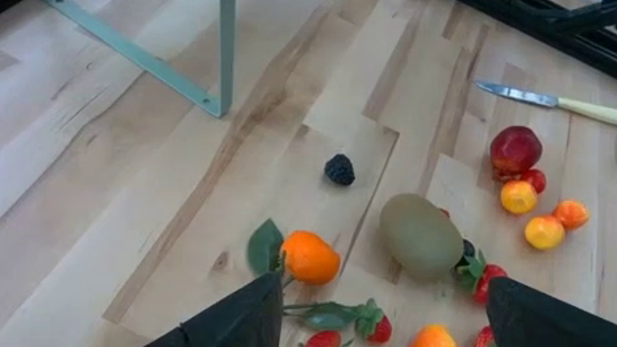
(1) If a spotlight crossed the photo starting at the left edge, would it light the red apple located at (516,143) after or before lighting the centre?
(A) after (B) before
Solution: (A)
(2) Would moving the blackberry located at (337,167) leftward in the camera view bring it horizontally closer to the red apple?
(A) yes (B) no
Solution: (B)
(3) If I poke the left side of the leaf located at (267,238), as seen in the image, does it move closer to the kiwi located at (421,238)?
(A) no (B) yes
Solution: (B)
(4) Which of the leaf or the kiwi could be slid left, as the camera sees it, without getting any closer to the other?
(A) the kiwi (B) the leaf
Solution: (B)
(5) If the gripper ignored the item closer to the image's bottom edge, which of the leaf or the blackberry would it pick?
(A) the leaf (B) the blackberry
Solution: (B)
